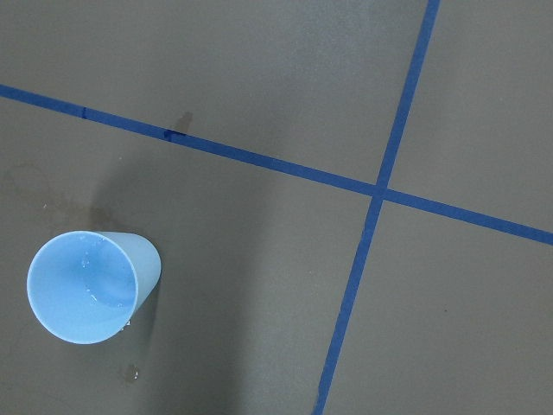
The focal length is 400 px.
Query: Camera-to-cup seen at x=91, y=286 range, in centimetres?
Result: The depth is 33.0 centimetres.
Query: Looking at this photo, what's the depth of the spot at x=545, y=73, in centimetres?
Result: About 33.0 centimetres from the camera.
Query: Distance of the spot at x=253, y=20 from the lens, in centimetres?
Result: About 33.7 centimetres from the camera.
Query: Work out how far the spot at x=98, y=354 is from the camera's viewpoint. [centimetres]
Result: 35.5 centimetres from the camera.
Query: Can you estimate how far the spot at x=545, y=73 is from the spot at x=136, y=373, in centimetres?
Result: About 43.5 centimetres, straight-line.
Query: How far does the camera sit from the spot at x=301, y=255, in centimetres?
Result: Approximately 34.5 centimetres.
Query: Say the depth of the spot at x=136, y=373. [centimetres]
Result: It's about 35.4 centimetres away.
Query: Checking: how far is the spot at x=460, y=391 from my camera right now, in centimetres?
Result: Its depth is about 34.5 centimetres.
